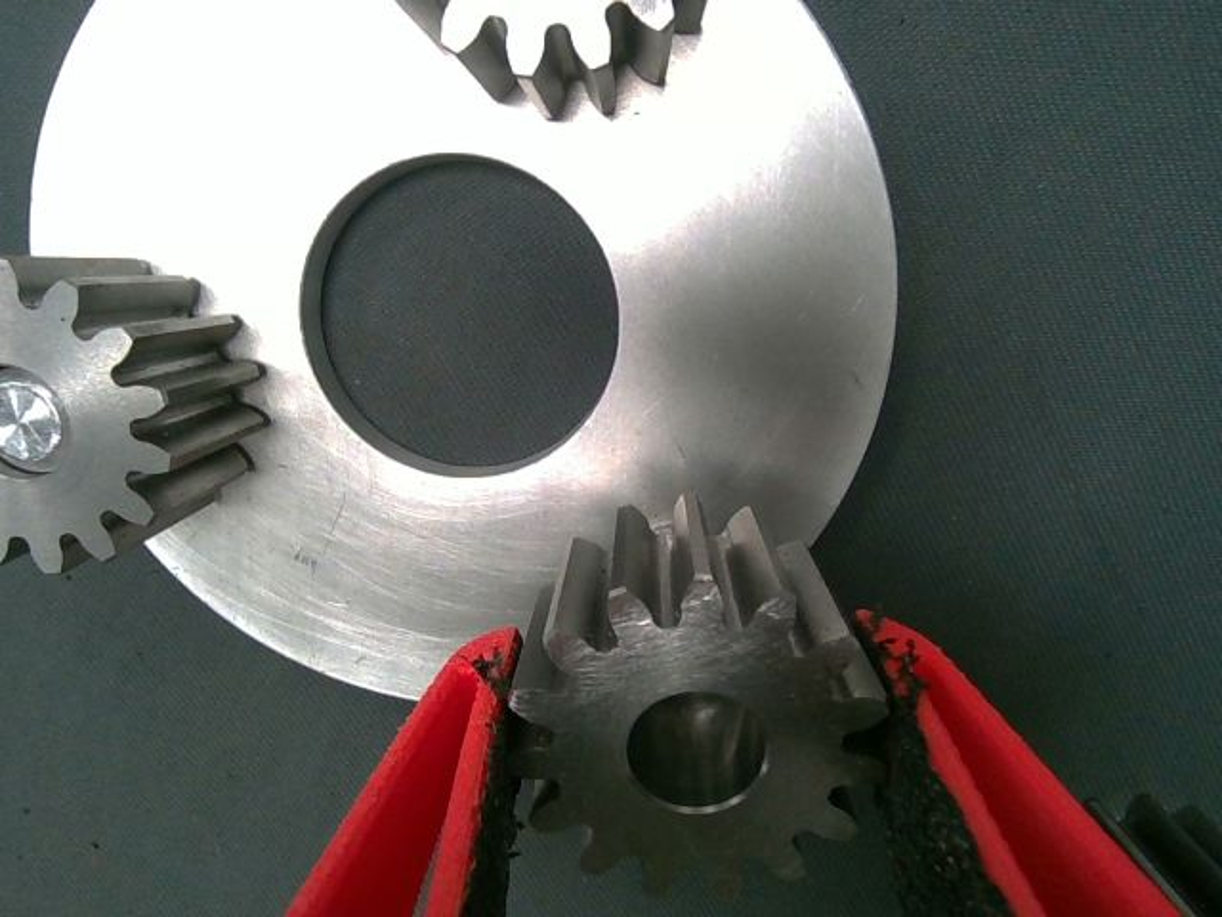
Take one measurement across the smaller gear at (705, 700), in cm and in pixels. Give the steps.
True size ~ 3.6 cm
Endpoints: (524, 652), (847, 738)
Size in pixels = sqrt((847 - 524)**2 + (738 - 652)**2) = 334 px
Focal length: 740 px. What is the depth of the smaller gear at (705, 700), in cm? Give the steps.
Distance = focal length * true size / size in pixels = 740 * 3.6 / 334 = 8.0 cm
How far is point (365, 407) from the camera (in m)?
0.125
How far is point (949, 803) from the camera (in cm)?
6.7
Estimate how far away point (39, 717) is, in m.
0.143
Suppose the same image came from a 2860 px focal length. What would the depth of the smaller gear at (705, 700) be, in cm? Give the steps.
Distance = focal length * true size / size in pixels = 2860 * 3.6 / 334 = 30.8 cm
